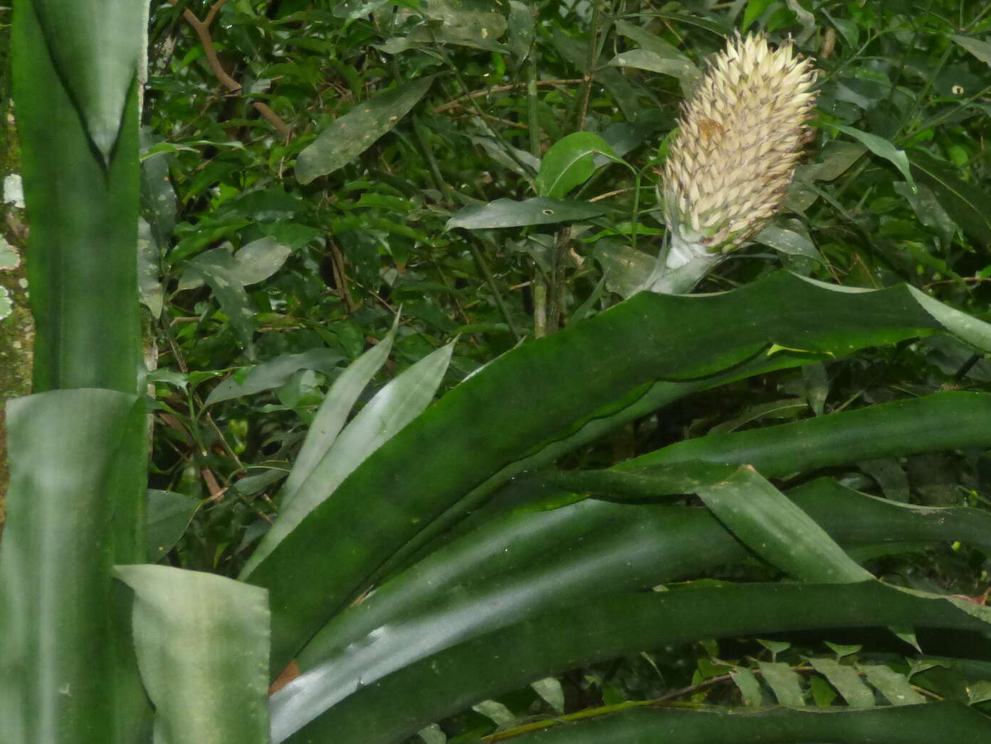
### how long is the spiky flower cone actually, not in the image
0.16 m

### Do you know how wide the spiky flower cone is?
0.08 m

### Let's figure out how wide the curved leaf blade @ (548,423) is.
0.06 m

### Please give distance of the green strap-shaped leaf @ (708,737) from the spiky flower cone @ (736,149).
0.37 m

